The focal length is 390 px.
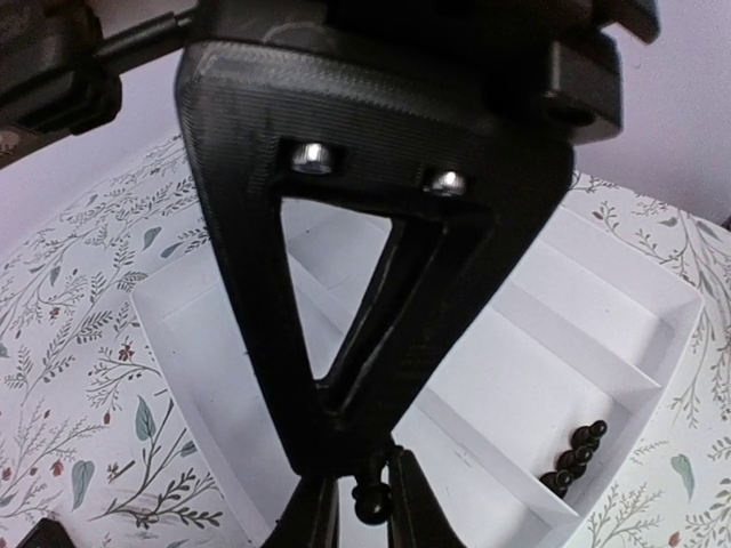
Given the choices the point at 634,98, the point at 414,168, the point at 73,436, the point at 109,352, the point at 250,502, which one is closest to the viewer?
the point at 414,168

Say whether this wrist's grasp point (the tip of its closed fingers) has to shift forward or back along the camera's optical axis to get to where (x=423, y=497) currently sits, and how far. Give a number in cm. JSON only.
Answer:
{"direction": "back", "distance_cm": 2.6}

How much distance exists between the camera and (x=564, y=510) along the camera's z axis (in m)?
0.123

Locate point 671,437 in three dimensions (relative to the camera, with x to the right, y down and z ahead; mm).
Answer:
(172, 94, 156)

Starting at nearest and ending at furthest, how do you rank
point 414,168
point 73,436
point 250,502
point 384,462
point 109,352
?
1. point 414,168
2. point 384,462
3. point 250,502
4. point 73,436
5. point 109,352

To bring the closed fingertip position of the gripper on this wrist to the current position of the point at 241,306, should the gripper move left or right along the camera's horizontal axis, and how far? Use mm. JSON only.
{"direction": "left", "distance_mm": 18}

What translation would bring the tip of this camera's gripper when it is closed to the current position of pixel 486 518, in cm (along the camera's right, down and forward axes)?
(5.7, 6.3, 5.5)

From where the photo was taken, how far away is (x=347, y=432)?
0.237ft

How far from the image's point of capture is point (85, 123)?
0.200 ft

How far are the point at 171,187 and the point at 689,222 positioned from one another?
527 mm

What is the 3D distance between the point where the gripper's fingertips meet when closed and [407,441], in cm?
9.7

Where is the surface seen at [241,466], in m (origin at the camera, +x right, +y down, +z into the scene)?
(-0.062, 0.102, 0.177)

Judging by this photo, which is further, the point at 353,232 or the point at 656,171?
the point at 656,171

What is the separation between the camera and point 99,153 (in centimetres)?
44.4

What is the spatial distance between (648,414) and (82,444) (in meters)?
0.319

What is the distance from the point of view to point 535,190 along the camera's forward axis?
57 millimetres

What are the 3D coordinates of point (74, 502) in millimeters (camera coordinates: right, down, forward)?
(-171, 139, 159)

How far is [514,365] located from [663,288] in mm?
115

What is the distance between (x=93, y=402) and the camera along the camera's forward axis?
8.19 inches

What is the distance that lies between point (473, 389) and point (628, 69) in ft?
1.075

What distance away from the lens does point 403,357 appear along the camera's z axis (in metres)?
0.068

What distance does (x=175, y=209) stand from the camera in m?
0.355

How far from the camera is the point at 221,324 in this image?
244 mm

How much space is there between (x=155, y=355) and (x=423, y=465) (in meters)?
0.160

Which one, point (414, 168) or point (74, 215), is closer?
point (414, 168)
